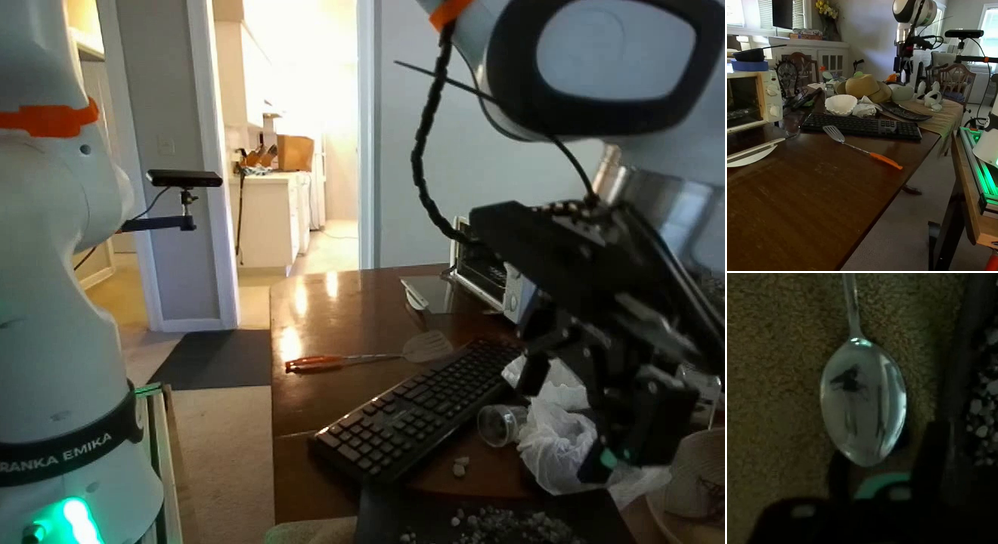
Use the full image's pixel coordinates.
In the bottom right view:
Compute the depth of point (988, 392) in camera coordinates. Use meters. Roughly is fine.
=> 0.28
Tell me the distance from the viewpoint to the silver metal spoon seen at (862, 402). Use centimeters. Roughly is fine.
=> 28
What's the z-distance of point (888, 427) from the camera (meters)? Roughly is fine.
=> 0.28
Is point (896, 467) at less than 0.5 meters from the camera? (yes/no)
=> Yes.
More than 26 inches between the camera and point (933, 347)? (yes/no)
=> No.
